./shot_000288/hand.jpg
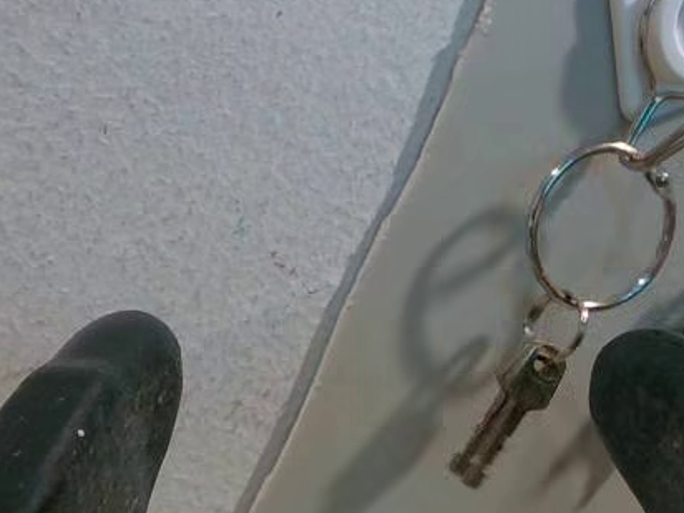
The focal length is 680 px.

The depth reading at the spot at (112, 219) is 145 mm.
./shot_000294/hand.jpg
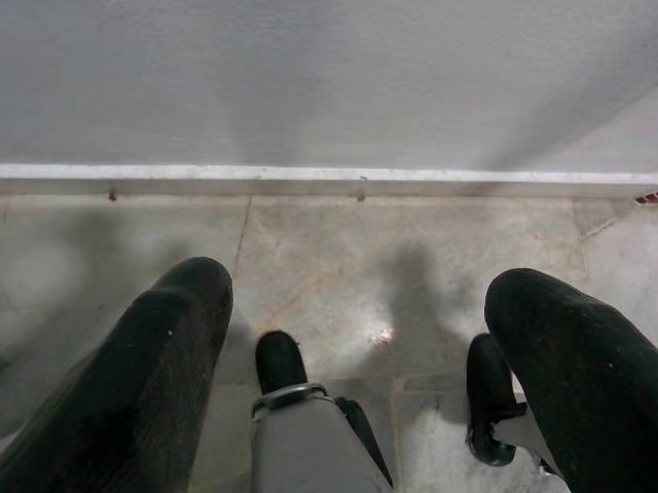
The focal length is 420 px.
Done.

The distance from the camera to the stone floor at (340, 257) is 685 mm.
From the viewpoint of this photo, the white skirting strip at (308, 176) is 609 mm away.
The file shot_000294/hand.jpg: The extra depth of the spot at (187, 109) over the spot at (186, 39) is 106 mm.
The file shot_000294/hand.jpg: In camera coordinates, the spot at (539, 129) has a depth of 484 mm.
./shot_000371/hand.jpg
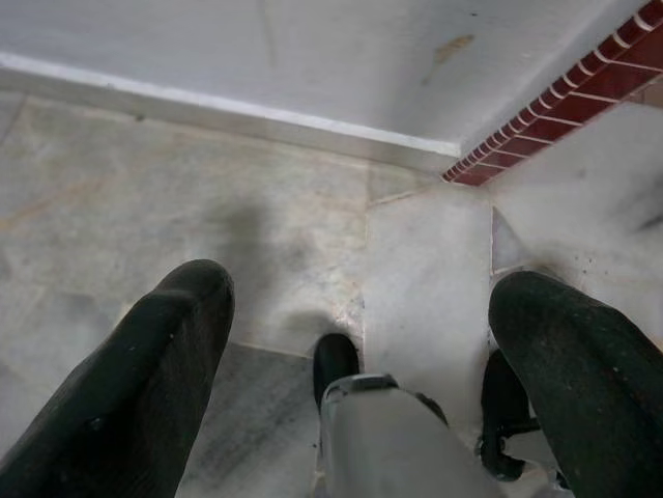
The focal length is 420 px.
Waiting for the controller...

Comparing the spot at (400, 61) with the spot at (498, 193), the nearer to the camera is the spot at (400, 61).
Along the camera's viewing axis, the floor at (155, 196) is 665 mm out.
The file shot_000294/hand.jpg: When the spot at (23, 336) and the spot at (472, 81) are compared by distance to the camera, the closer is the spot at (472, 81).
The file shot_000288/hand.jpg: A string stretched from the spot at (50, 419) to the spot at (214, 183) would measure 88 mm.
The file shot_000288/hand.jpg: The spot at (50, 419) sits 68 mm from the camera.
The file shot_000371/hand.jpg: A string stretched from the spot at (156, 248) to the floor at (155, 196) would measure 82 mm.
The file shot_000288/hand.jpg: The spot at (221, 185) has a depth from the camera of 150 mm.
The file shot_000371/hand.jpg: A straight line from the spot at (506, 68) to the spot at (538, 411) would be 411 mm long.
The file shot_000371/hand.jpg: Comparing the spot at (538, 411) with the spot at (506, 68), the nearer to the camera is the spot at (538, 411).
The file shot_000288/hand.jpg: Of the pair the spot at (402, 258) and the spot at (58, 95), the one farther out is the spot at (402, 258).
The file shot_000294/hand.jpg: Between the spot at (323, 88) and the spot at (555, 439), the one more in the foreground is the spot at (555, 439).
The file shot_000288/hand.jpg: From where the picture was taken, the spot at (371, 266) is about 167 mm away.
